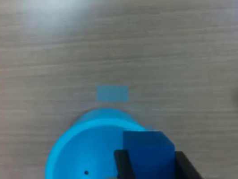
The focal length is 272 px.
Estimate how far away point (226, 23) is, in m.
0.276
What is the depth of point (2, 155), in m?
0.296
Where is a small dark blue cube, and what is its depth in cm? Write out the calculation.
Position in the image: (147, 152)
Edges: (128, 155), (175, 155)
Apparent size = 175 - 128 = 47 px
Actual size: about 2.5 cm
Distance from the camera = focal length * actual size / apparent size = 272 * 2.5 / 47 = 14.5 cm
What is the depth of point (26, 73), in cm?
28.6
